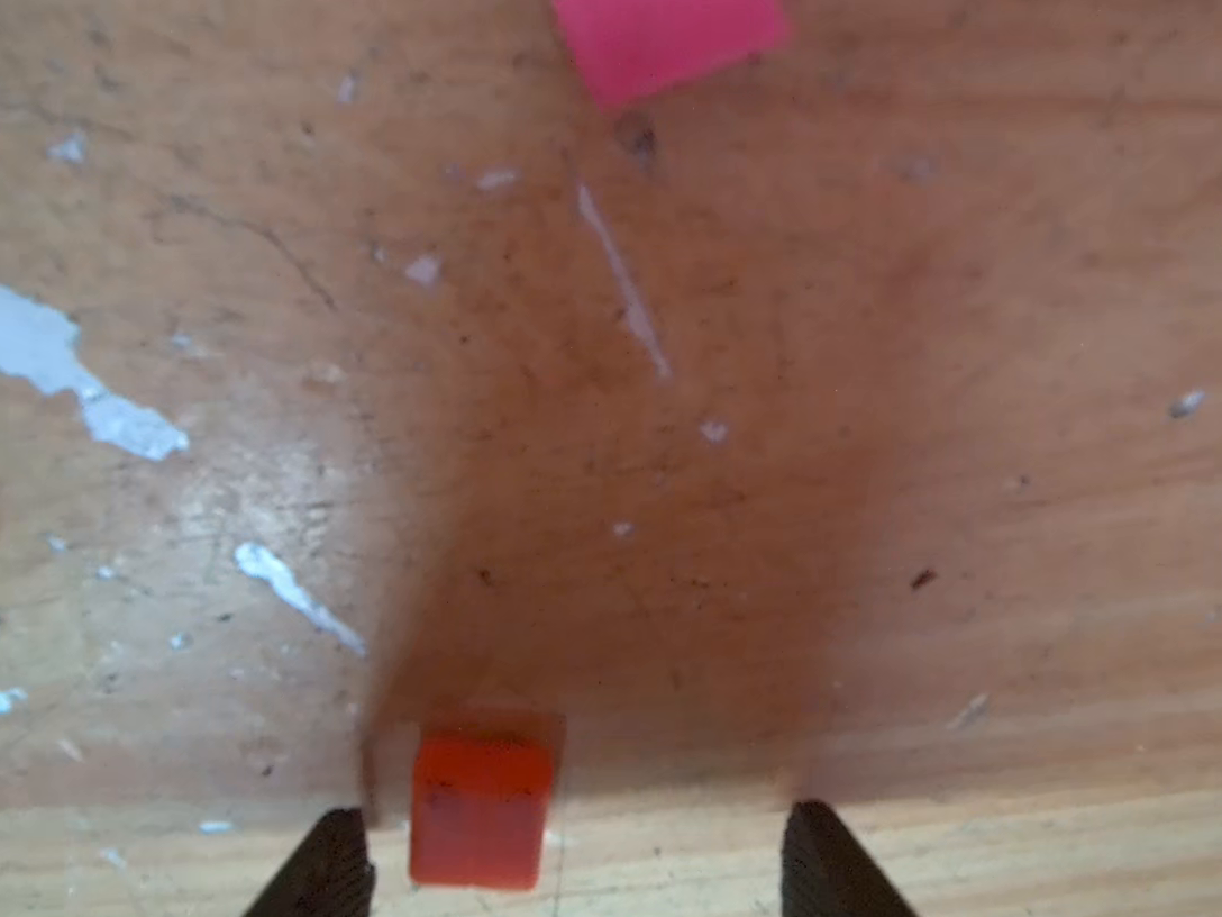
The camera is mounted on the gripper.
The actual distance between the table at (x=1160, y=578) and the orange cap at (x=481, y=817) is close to nine centimetres.
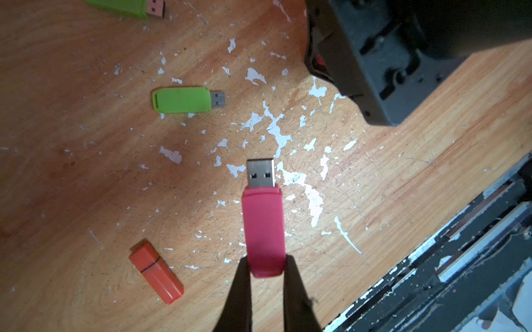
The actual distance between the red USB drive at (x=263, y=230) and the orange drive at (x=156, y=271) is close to fourteen centimetres.
